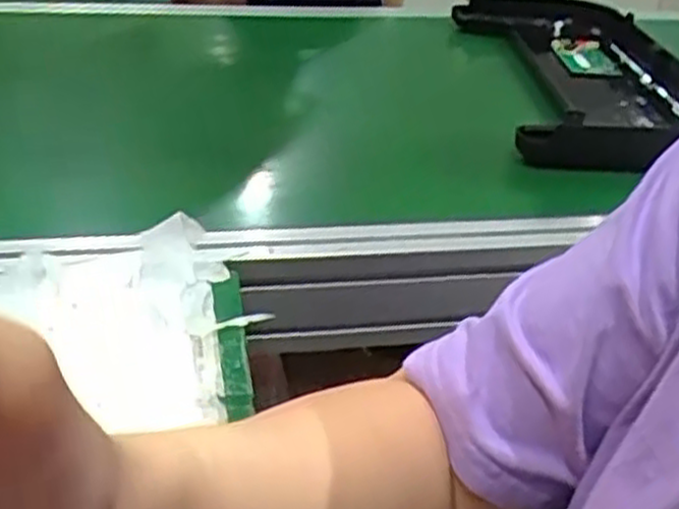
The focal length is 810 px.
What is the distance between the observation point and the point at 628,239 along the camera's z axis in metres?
0.279

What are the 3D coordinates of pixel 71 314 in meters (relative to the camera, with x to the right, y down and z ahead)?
(-0.152, 0.034, 0.463)

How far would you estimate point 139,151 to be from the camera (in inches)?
35.27

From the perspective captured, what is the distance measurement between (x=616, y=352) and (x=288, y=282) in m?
0.302

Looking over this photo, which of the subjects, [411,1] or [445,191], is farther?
[411,1]

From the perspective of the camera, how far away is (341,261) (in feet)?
1.791

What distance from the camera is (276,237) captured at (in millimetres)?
555

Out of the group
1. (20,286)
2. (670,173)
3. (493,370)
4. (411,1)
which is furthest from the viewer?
(411,1)

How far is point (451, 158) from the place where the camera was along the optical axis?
1024mm

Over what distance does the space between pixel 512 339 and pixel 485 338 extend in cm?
1.3

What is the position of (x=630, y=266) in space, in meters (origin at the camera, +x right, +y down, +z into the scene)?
(0.099, 0.004, 0.271)

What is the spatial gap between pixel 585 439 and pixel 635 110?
2.122ft

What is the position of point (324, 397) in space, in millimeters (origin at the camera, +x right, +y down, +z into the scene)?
(-6, 58, 326)

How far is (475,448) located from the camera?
1.034 feet

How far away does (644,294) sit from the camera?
0.264 m

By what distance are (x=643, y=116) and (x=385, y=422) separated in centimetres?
66.9

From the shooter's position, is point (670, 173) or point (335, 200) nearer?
point (670, 173)

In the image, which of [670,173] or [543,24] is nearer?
[670,173]

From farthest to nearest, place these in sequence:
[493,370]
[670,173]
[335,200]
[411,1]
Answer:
[411,1]
[335,200]
[493,370]
[670,173]

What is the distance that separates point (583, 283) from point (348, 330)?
0.301m

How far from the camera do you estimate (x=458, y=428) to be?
1.035ft

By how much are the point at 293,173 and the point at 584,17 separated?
429 millimetres

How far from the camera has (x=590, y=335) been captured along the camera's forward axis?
27.7cm
